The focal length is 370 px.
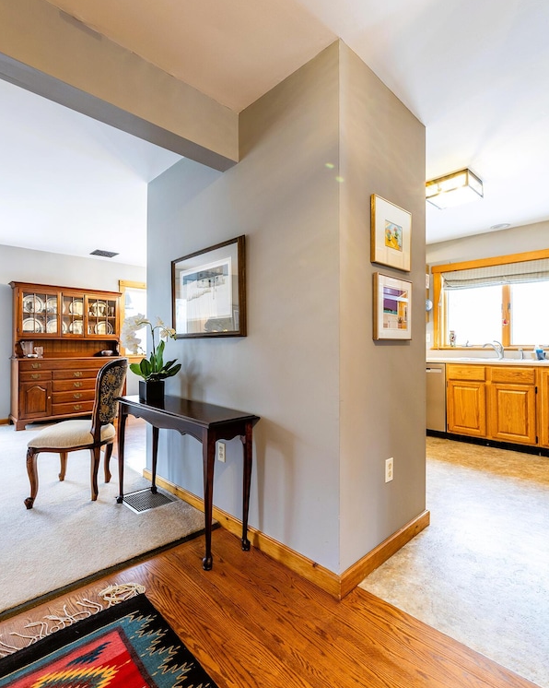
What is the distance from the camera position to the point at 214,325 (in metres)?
2.33

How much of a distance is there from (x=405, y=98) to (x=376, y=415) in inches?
68.1

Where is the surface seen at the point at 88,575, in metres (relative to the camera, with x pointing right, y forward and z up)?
(-0.88, 1.74, -1.10)

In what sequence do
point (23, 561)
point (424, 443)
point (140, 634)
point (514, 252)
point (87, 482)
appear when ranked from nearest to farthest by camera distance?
point (140, 634)
point (23, 561)
point (424, 443)
point (87, 482)
point (514, 252)

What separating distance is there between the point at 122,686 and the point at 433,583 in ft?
4.39

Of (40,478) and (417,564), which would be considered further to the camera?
(40,478)

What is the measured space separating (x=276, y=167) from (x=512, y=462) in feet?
11.1

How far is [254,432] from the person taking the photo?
2027mm

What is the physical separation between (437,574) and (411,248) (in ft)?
5.57

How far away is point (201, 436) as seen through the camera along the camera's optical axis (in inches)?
71.9

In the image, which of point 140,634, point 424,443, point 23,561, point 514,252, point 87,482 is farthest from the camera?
point 514,252

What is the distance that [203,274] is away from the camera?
2408 millimetres

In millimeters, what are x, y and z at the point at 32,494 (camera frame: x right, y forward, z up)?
(-1612, 2429, -1003)

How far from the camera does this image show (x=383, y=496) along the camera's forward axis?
6.29 ft

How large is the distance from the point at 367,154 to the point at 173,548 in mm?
2276

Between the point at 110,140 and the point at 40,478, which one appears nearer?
the point at 110,140

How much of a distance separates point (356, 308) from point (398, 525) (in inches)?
48.7

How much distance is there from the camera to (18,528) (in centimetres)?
217

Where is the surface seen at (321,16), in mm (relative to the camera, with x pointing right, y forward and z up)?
(199, 1530, 1372)

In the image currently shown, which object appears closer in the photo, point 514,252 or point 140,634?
point 140,634

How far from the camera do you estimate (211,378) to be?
2373 mm

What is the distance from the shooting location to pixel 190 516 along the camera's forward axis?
2.31 metres

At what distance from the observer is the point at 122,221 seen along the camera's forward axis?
4.09 meters
